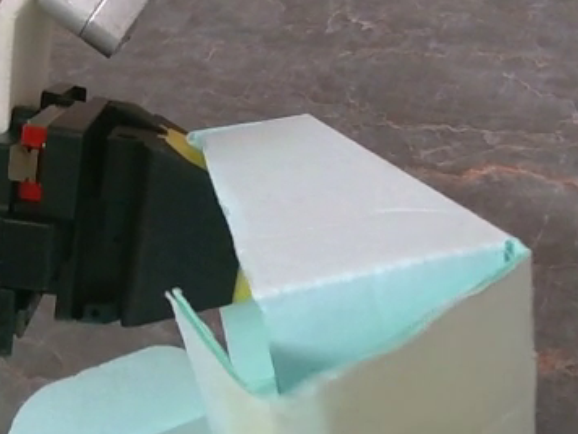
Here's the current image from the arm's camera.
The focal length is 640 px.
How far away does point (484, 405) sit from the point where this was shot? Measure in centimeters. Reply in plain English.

The camera sees point (484, 405) at a depth of 8.5 centimeters.

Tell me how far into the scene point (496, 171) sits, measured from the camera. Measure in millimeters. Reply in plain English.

The estimated depth of point (496, 171) from the camera is 322 millimeters.

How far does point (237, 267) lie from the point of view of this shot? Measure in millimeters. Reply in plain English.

The distance from the camera to point (237, 267) is 210 millimeters.

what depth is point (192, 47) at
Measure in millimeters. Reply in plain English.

The distance between the lens and point (192, 47) is 473 millimeters.

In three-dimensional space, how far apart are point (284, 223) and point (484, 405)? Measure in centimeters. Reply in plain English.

From point (284, 223) to point (484, 405) it is 4.2 centimeters.

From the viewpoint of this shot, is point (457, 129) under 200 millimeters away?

No

